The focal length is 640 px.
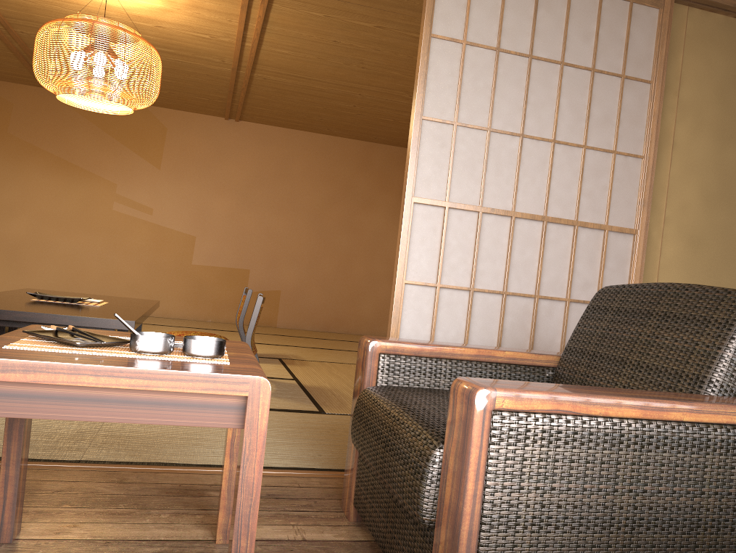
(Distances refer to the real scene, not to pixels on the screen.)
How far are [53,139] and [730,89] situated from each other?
7.03 m

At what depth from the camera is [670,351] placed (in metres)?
1.54

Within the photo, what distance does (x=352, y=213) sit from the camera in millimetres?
8317

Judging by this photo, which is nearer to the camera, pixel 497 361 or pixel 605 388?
pixel 605 388

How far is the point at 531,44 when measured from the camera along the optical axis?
7.90 feet

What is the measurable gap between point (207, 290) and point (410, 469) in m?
6.90

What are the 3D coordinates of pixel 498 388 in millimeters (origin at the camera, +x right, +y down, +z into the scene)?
(228, 196, 1121)

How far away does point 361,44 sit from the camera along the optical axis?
16.3 ft

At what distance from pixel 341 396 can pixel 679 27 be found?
2513mm

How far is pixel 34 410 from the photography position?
1072mm

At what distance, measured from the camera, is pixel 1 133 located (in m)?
7.30

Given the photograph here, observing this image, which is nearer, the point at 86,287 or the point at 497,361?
the point at 497,361

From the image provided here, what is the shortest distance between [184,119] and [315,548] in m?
7.00

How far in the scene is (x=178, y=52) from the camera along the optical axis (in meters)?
5.64

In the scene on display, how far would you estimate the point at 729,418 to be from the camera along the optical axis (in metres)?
1.24

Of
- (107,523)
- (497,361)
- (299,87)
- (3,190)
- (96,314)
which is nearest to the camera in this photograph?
(107,523)

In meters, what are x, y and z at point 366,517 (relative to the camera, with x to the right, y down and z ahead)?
(0.00, 0.63, 1.68)

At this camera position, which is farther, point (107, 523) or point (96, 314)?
point (96, 314)

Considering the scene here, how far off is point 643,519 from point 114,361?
3.31 ft

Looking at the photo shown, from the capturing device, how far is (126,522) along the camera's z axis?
166 cm

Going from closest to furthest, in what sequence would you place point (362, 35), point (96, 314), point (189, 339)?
point (189, 339) → point (96, 314) → point (362, 35)

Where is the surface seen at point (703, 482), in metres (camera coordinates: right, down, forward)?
(0.64, 0.39, 1.22)

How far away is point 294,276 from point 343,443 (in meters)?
5.54
